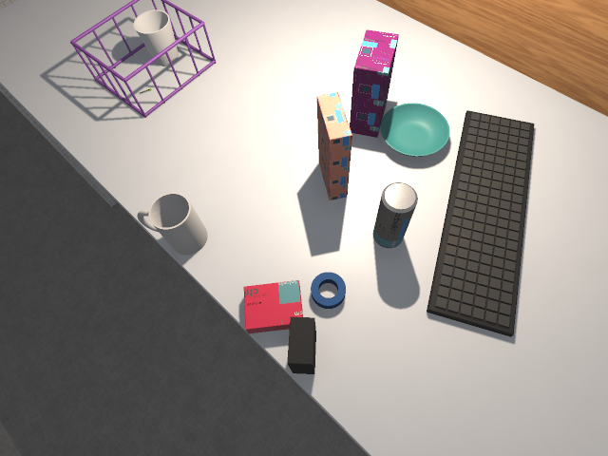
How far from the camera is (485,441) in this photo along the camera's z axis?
55.9cm

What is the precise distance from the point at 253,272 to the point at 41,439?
1256mm

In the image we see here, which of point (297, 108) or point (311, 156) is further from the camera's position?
point (297, 108)

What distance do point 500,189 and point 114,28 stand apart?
98.1 centimetres

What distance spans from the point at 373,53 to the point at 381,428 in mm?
597

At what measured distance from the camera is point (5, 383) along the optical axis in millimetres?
1475

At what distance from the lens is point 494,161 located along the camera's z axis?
753 mm

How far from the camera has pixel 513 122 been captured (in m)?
0.789

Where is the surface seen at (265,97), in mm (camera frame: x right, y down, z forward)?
(-84, -286, 876)

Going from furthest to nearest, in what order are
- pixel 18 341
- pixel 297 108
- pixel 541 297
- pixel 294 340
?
pixel 18 341 → pixel 297 108 → pixel 541 297 → pixel 294 340

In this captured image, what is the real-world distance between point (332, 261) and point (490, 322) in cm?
26.5

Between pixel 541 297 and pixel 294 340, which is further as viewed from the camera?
pixel 541 297

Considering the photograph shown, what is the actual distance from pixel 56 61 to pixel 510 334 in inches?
44.50

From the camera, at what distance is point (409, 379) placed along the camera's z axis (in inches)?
23.63

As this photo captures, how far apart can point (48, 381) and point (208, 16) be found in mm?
1378

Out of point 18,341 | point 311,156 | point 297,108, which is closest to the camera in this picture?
point 311,156

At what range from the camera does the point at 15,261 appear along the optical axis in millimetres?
1700

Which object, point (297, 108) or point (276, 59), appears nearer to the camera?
point (297, 108)

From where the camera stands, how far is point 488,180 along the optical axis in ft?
2.397

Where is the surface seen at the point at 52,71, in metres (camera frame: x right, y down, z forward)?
(-0.596, -0.371, 0.949)

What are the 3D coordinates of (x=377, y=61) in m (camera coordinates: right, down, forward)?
(0.125, -0.282, 0.677)

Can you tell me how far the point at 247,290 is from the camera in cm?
64.6

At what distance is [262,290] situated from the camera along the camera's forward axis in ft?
2.115
